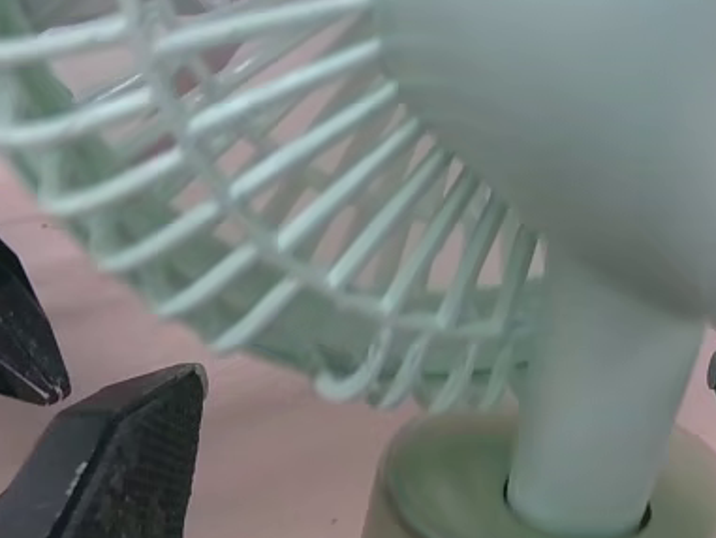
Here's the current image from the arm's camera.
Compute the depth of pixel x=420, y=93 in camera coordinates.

Its depth is about 7 centimeters.

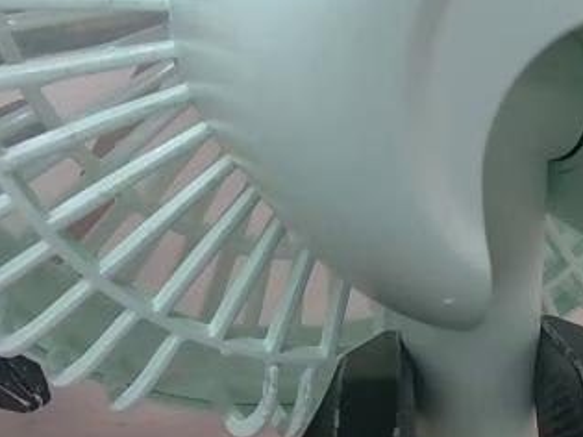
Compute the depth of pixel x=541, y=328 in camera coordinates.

Its depth is about 8 centimeters.

